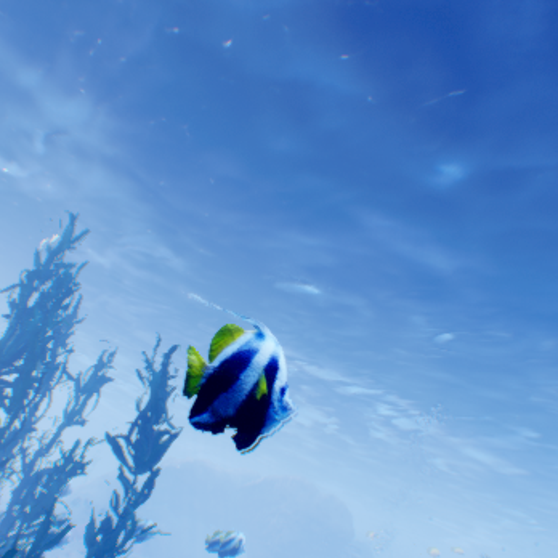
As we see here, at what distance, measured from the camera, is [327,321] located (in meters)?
18.0

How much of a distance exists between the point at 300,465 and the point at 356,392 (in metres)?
26.3

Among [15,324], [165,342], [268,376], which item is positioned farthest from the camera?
[165,342]

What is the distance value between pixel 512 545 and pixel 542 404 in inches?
1391

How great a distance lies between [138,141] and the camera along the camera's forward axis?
42.8ft

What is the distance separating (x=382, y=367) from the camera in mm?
19895

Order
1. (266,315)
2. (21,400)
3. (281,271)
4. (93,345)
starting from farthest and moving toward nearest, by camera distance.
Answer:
(93,345) → (266,315) → (281,271) → (21,400)

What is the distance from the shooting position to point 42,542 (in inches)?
261

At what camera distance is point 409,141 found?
402 inches

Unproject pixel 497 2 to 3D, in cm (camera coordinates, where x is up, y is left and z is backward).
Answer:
(371, -297, -770)

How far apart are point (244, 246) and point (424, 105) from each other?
7.38m

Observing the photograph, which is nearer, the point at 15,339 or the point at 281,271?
the point at 15,339

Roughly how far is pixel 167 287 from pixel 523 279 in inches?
510

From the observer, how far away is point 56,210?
58.7ft

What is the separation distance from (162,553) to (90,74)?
1165 inches

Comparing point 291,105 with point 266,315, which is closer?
point 291,105

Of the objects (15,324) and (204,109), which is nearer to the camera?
(15,324)

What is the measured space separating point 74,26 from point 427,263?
30.7ft

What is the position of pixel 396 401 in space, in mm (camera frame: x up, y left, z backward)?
(-5559, -5219, -22604)

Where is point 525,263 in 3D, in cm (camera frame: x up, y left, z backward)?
(27, -554, -1200)

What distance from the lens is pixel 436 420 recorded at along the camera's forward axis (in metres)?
23.0

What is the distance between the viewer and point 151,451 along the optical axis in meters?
7.76

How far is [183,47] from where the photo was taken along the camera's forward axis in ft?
33.3
